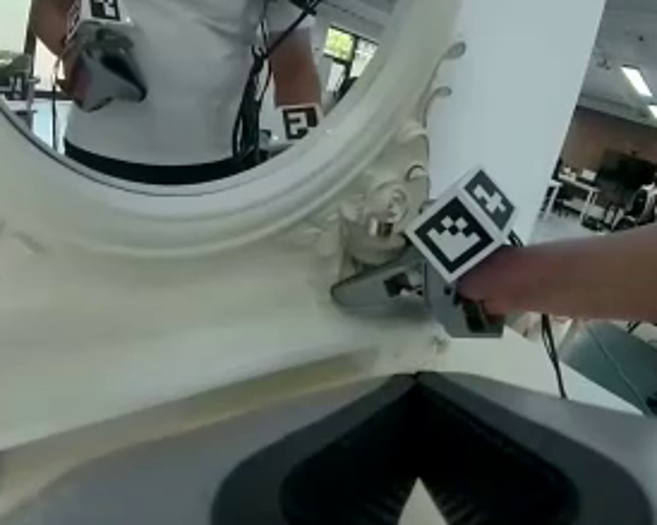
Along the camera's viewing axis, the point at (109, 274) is 0.319 m out.
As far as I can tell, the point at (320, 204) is 0.405 m from the camera.
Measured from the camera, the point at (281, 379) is 0.410 m away.
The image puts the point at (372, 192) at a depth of 0.437 m.
